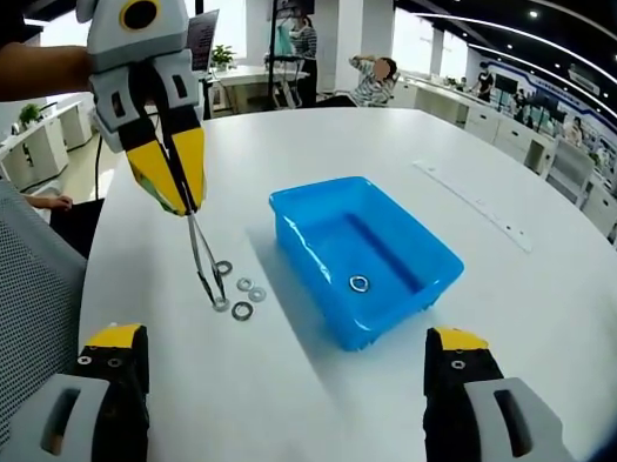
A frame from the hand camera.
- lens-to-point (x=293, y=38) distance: 1492 millimeters.
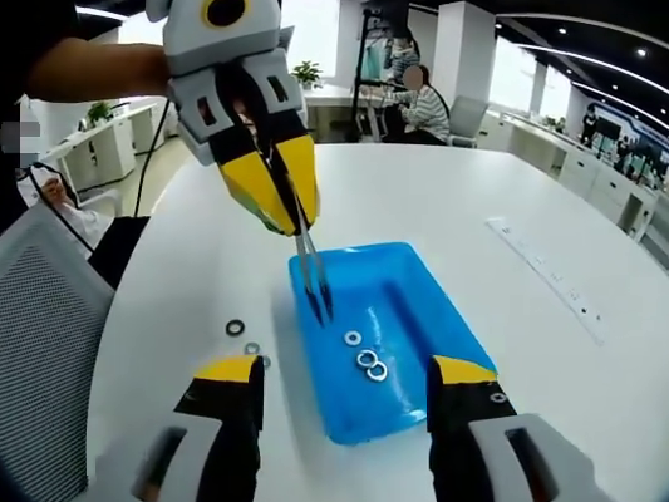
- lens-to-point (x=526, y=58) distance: 3155 millimeters.
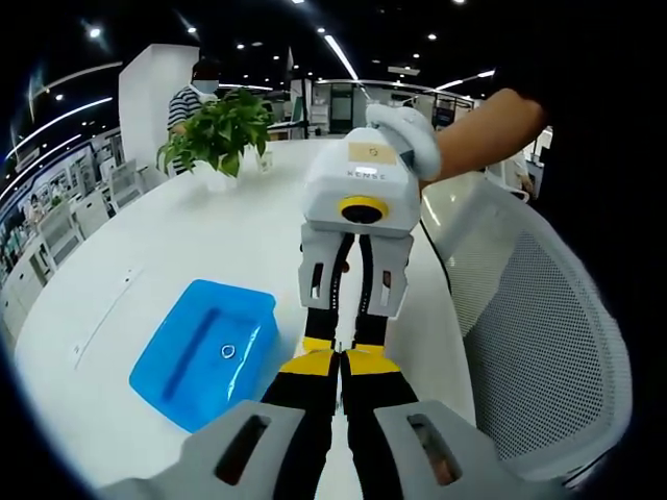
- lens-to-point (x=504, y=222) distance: 276 millimeters.
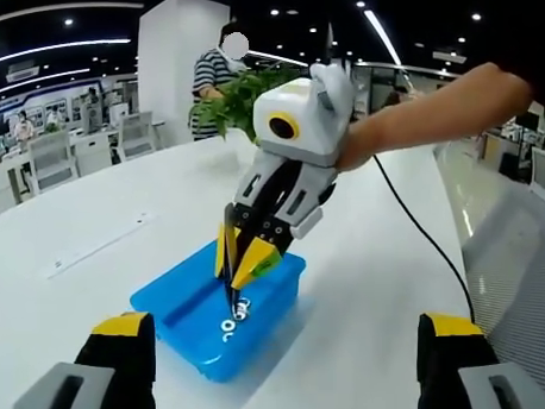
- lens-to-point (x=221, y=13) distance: 2975 millimeters.
